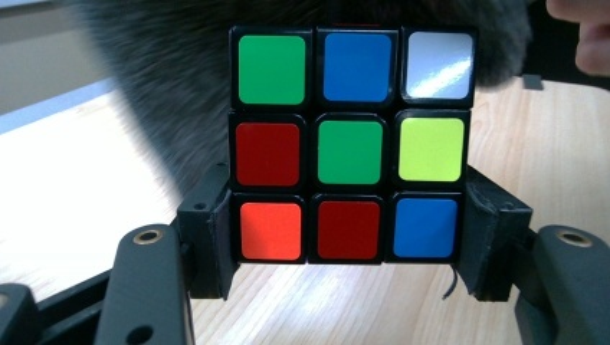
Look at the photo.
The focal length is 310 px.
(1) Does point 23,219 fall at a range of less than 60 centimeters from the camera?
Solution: Yep
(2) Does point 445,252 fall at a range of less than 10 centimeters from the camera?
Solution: Yep
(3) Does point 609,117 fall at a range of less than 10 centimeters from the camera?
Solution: Nope
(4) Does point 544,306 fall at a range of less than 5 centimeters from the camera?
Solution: Nope
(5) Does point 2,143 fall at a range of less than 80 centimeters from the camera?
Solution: Yep
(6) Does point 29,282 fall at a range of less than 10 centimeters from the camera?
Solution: Nope
